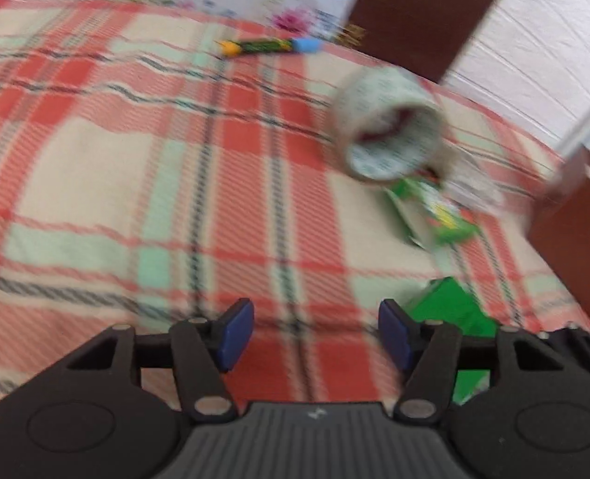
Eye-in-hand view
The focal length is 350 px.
Going by depth from the camera, is the spot at column 286, row 270 the nearer one relative to the spot at column 279, row 169? (Y/N)
Y
In this photo, does the spot at column 97, row 357 lie less than 17 cm from the point the shot was taken from? (Y/N)
Y
Estimate depth: the spot at column 491, row 206. (Unit: cm) Round it.
28 cm
How far are the spot at column 279, row 169 and the spot at column 577, row 321 from each other, in cm? Round it.
34 cm
